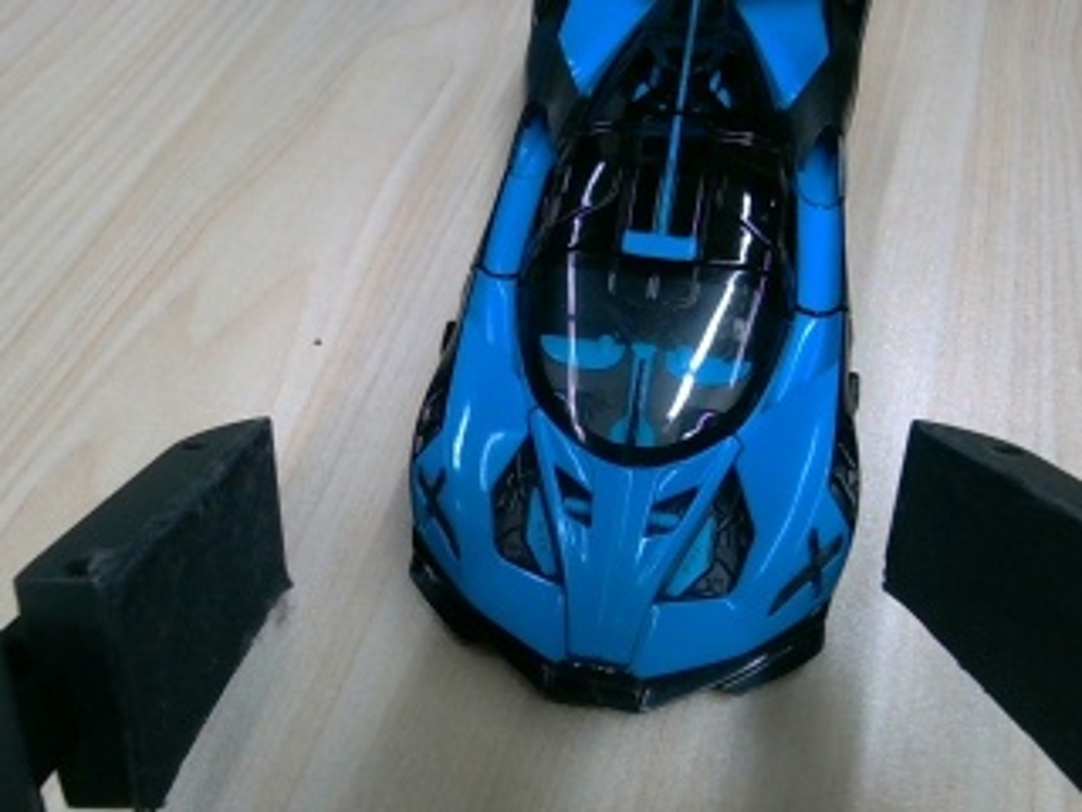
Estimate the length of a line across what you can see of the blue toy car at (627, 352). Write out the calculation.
Actual size: about 6.4 cm
Endpoints: (442, 350), (848, 356)
Size in the image = sqrt((848 - 442)^2 + (356 - 350)^2) = 406 px
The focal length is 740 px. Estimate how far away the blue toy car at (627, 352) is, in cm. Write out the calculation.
Distance = focal length * actual size / size in the image = 740 * 6.4 / 406 = 11.7 cm
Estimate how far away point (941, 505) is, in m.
0.086
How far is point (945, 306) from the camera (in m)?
0.144
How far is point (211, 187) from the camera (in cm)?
17.5
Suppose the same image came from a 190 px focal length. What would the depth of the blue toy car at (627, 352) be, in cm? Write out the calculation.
Distance = focal length * actual size / size in the image = 190 * 6.4 / 406 = 3.0 cm
